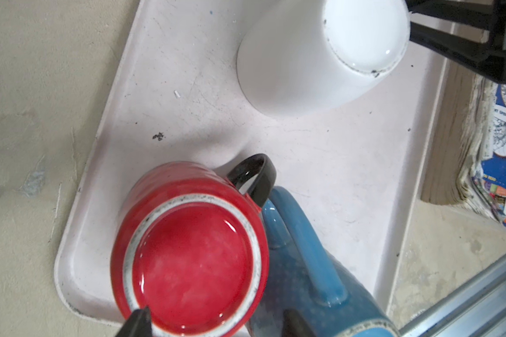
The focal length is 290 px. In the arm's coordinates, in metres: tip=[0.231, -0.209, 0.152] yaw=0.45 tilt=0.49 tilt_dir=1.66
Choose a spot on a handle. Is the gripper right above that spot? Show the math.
Handle: pixel (331, 292)
Going straight down, the gripper lands at: (193, 235)
Gap right in the picture ≈ 0.073 m
Gap up in the picture ≈ -0.032 m
Picture right, in the arm's axes = (cos(yaw), sin(yaw)) = (cos(0.45), sin(0.45)) = (0.900, 0.435)
Picture up, in the arm's axes = (-sin(yaw), cos(yaw)) = (-0.435, 0.900)
Move = gap right · picture right + gap up · picture up = 0.073 · (0.900, 0.435) + (-0.032) · (-0.435, 0.900) = (0.080, 0.003) m
New position = tip + move = (0.231, -0.209) + (0.080, 0.003) = (0.311, -0.206) m
Distance to move = √(0.080² + 0.003²) = 0.080 m
Lined up (within 0.02 m)? 0.080 ≥ 0.02, so no
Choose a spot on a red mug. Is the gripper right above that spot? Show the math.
Red mug: pixel (191, 246)
Going straight down, the gripper lands at: (193, 235)
Gap right in the picture ≈ -0.001 m
Gap up in the picture ≈ -0.005 m
Picture right, in the arm's axes = (cos(yaw), sin(yaw)) = (cos(0.45), sin(0.45)) = (0.900, 0.435)
Picture up, in the arm's axes = (-sin(yaw), cos(yaw)) = (-0.435, 0.900)
Move = gap right · picture right + gap up · picture up = -0.001 · (0.900, 0.435) + (-0.005) · (-0.435, 0.900) = (0.001, -0.005) m
New position = tip + move = (0.231, -0.209) + (0.001, -0.005) = (0.232, -0.214) m
Distance to move = √(0.001² + (-0.005)²) = 0.005 m
Lined up (within 0.02 m)? 0.005 < 0.02, so yes
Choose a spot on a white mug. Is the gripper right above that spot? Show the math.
White mug: pixel (328, 42)
Going straight down, the gripper lands at: (193, 235)
Gap right in the picture ≈ 0.068 m
Gap up in the picture ≈ 0.092 m
Picture right, in the arm's axes = (cos(yaw), sin(yaw)) = (cos(0.45), sin(0.45)) = (0.900, 0.435)
Picture up, in the arm's axes = (-sin(yaw), cos(yaw)) = (-0.435, 0.900)
Move = gap right · picture right + gap up · picture up = 0.068 · (0.900, 0.435) + 0.092 · (-0.435, 0.900) = (0.021, 0.112) m
New position = tip + move = (0.231, -0.209) + (0.021, 0.112) = (0.252, -0.097) m
Distance to move = √(0.021² + 0.112²) = 0.114 m
Lined up (within 0.02 m)? 0.114 ≥ 0.02, so no
